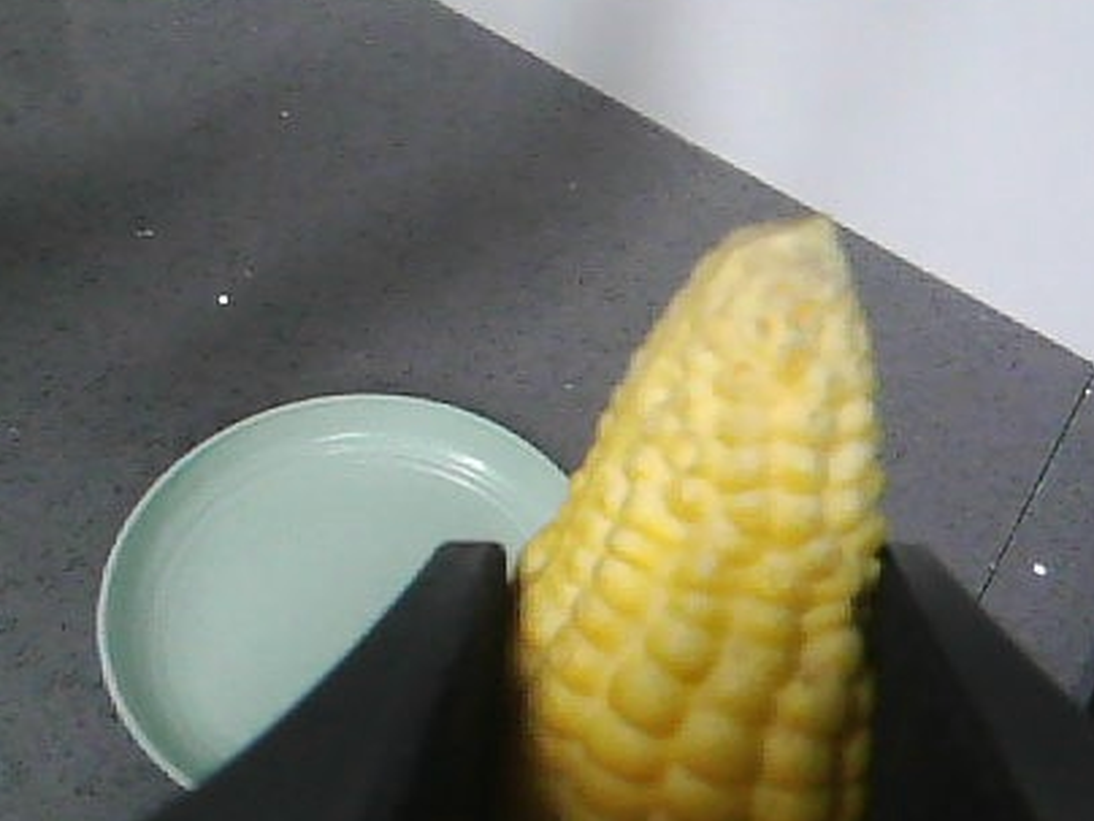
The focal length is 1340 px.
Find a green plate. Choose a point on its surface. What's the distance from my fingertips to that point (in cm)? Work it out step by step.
Where the fingertips would meet: at (694, 637), depth ≈ 12.0 cm
Green plate: at (272, 570), depth ≈ 54.9 cm
Ahead = object depth − fingertip depth = 54.9 − 12.0 = 42.9 cm
Right of the fingertips ≈ -17.2 cm
Down from the fingertips ≈ 7.9 cm
Straight-line distance = √(ahead² + right² + down²) = √(42.9² + (-17.2)² + 7.9²) = 46.9 cm
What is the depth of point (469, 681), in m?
0.100
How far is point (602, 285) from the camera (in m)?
0.717
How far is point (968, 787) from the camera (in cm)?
8.5
